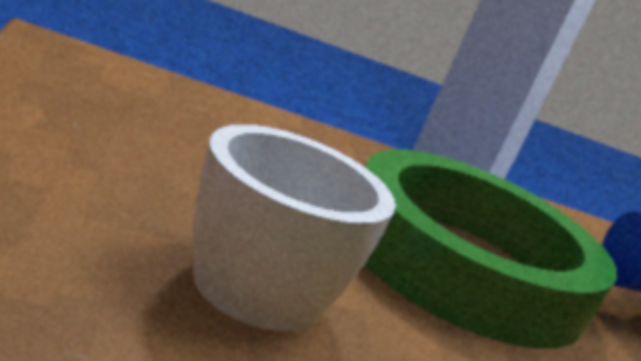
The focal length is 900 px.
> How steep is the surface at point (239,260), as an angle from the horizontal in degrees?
About 79°
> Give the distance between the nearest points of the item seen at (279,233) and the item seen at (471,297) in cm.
About 2.9 cm
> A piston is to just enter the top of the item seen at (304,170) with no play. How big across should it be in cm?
About 4.5 cm
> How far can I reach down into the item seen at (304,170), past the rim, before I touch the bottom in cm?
About 3.5 cm
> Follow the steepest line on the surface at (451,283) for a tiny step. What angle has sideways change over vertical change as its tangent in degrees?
About 0°
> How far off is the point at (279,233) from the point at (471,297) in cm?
About 8.9 cm
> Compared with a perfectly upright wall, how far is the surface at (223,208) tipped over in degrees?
About 5°
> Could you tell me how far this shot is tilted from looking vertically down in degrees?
About 69°
